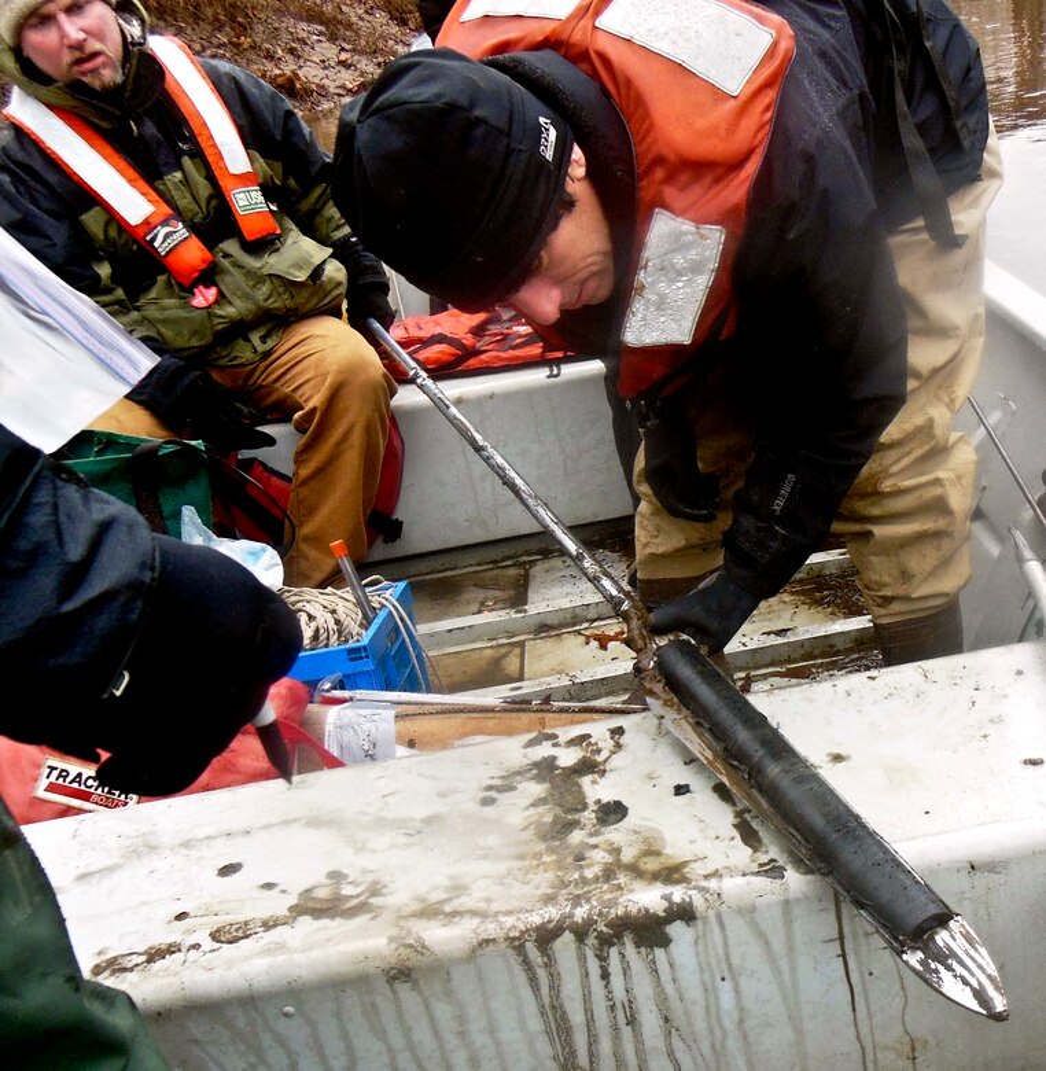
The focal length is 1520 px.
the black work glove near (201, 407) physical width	0.4 feet
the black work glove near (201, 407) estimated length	0.9 feet
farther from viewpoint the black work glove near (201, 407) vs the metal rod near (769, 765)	The black work glove
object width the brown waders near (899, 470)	1.4 feet
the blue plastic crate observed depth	7.8 feet
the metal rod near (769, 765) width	0.2 feet
